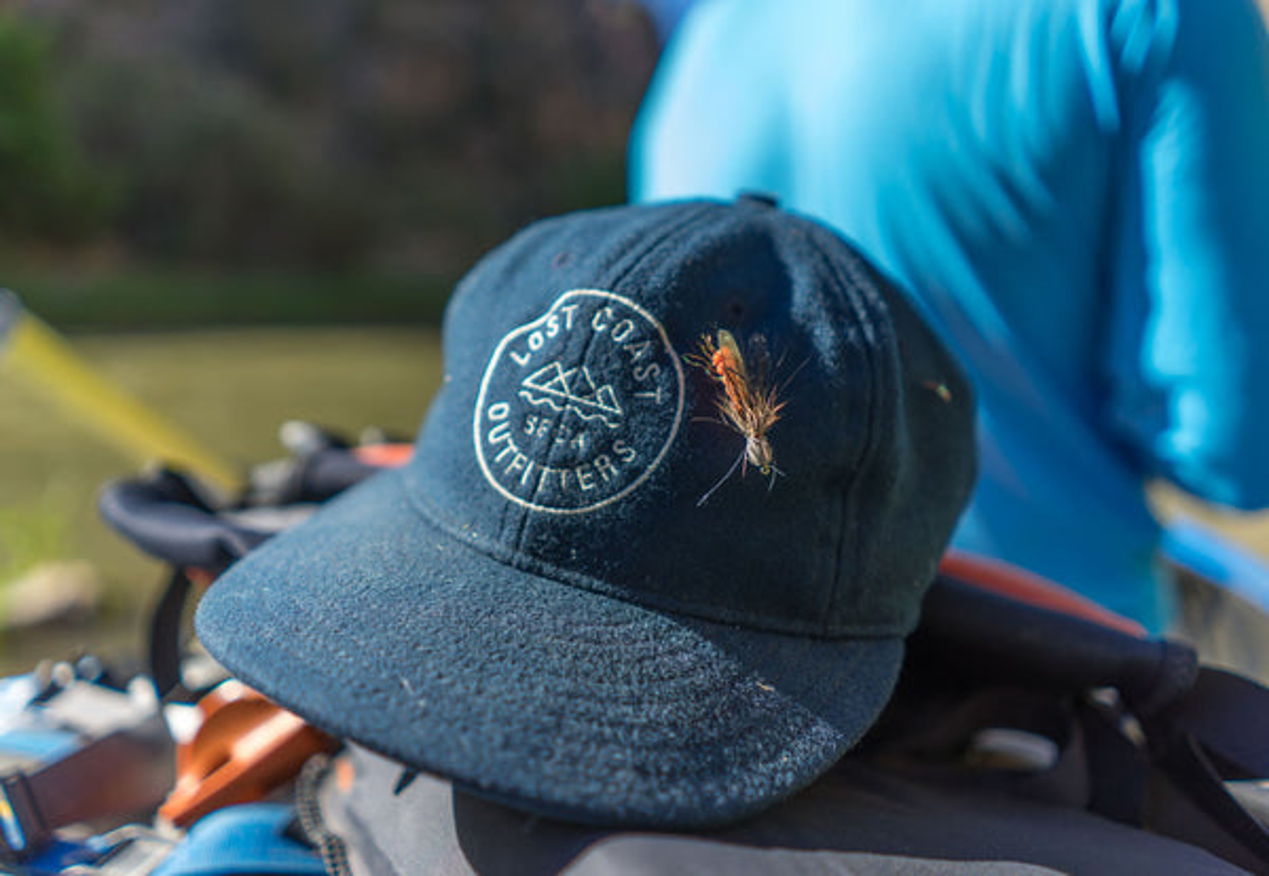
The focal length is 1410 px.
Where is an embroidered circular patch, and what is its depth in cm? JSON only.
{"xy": [578, 405], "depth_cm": 42.5}
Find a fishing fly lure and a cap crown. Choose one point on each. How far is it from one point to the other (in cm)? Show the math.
Fishing fly lure: at (743, 398), depth ≈ 42.3 cm
Cap crown: at (652, 436), depth ≈ 42.5 cm
Offset across the image ≈ 3.0 cm
Depth offset = 42.5 − 42.3 = 0.2 cm
Total distance = √(offset across the image² + depth offset²) = √(3.0² + 0.2²) = 3.0 cm
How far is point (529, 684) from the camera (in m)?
0.40
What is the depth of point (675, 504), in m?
0.42
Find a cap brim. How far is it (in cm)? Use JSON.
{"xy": [534, 676], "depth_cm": 40.0}
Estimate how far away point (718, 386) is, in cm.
43.0
